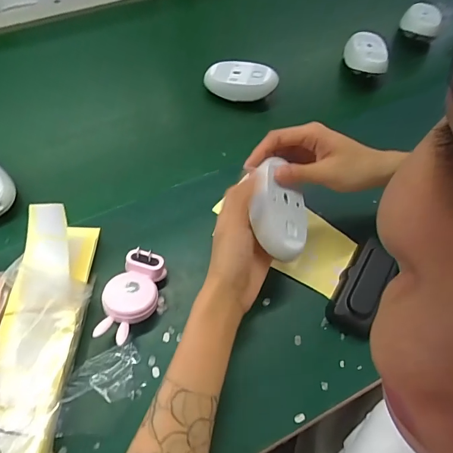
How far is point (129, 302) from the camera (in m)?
0.36
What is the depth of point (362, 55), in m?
0.56
